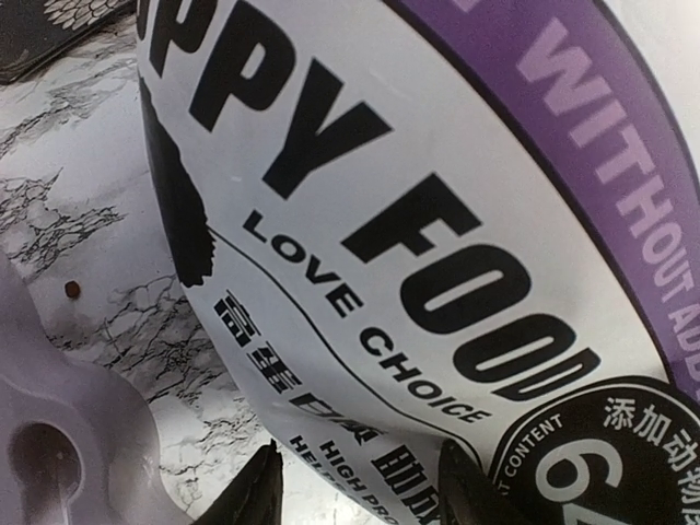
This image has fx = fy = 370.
Q1. Tell me how far into the scene the spot at <88, 358> sits, measured from the camera. A rough figure will do. Don't use digits.
A1. Fifteen centimetres.

Q2. What distance is there between the spot at <404, 447> and the spot at <92, 91>? A rough figure will do. Don't use digits.
A2. Twenty-seven centimetres.

Q3. What distance separates the spot at <98, 362> from the camera? A rough figure will do. Don't use digits.
A3. Sixteen centimetres.

Q4. how far away is the spot at <326, 456> from the spot at <156, 208>
A rough figure will do. Don't use digits.
A4. Sixteen centimetres.

